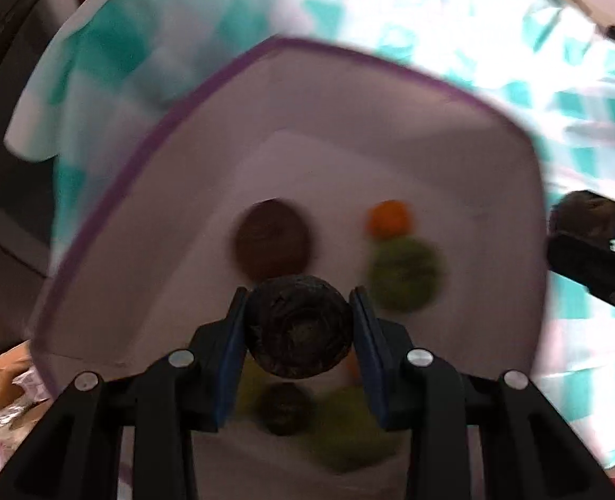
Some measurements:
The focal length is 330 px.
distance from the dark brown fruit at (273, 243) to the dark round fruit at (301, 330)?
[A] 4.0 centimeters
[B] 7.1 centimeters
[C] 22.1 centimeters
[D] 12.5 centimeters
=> [D] 12.5 centimeters
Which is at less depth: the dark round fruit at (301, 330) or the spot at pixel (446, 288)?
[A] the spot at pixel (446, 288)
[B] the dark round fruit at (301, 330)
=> [B] the dark round fruit at (301, 330)
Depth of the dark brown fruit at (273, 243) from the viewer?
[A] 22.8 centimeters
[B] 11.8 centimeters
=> [A] 22.8 centimeters
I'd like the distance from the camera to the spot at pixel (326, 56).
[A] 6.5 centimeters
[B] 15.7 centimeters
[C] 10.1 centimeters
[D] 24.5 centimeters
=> [D] 24.5 centimeters
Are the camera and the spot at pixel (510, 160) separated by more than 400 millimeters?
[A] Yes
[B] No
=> [B] No
